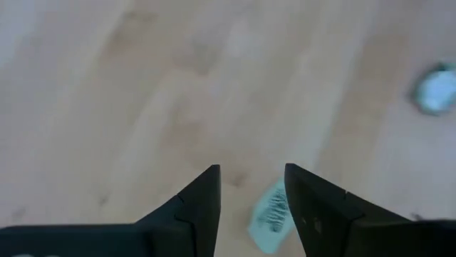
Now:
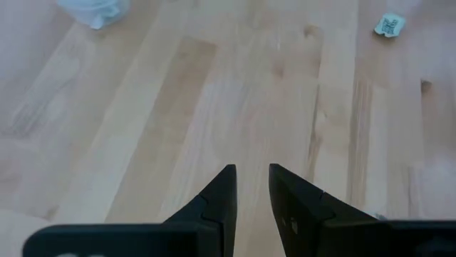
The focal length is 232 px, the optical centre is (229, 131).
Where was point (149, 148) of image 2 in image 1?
[349, 117]
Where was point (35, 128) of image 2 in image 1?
[213, 60]
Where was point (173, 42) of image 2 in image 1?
out of view
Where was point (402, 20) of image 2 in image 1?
out of view
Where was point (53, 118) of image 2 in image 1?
[235, 51]
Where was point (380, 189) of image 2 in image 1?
out of view
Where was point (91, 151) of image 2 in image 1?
[283, 107]
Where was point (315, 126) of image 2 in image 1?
out of view
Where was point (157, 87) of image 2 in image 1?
[358, 36]
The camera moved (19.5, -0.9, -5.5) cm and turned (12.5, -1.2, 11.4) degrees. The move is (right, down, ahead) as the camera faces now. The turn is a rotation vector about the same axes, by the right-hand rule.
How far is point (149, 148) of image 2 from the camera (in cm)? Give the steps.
Same point in image 1: (349, 117)
Lens distortion: small
With the camera's turn undone = (349, 117) rotated by (-12.5, 1.2, -11.4) degrees = (355, 143)
Disparity in x = 355 − 149 = 206 px
Pixels from centre = 355 − 229 = 126 px
Depth = (focal length × move right − pixels from centre × move ahead) ÷ disparity = (232 × 19.5 − 126 × (-5.5)) ÷ 206 = (4524 − (-693)) ÷ 206 = 5217 ÷ 206 = 25.3 cm
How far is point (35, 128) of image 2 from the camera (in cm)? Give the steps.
Same point in image 1: (213, 60)
Lens distortion: small
With the camera's turn undone = (213, 60) rotated by (-12.5, 1.2, -11.4) degrees = (210, 116)
Disparity in x = 210 − 35 = 175 px
Pixels from centre = 210 − 229 = -19 px
Depth = (focal length × move right − pixels from centre × move ahead) ÷ disparity = (232 × 19.5 − (-19) × (-5.5)) ÷ 175 = (4524 − 104.5) ÷ 175 = 4419.5 ÷ 175 = 25.3 cm
